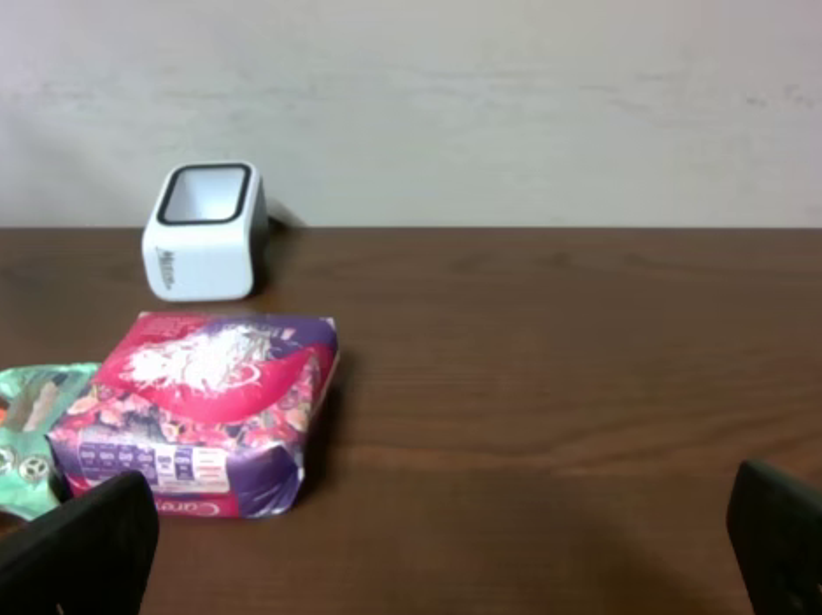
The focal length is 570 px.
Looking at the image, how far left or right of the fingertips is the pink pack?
Just about 118 mm to the left.

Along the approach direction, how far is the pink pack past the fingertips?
Approx. 161 mm.

